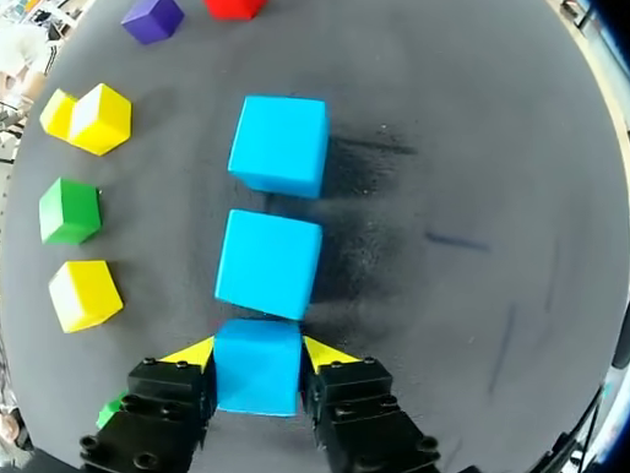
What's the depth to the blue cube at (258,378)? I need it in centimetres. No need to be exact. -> ~8 centimetres
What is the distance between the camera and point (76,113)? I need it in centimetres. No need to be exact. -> ~9 centimetres
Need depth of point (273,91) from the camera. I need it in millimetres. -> ~113 millimetres
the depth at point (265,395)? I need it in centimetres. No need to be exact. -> ~8 centimetres
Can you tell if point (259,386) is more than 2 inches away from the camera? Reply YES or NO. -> YES
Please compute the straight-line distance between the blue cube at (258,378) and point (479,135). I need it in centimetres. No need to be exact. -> ~14 centimetres
